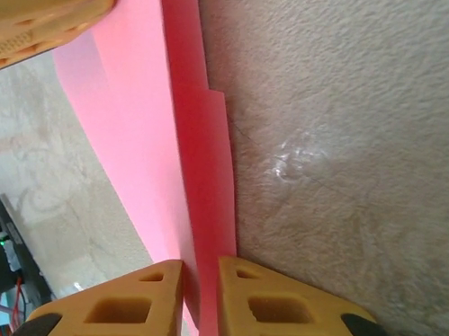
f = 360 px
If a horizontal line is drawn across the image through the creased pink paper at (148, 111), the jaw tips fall below it.
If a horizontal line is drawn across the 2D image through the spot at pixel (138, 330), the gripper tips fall above it.
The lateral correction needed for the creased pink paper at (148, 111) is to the left.
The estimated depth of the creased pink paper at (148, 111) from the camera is 3.7 inches.
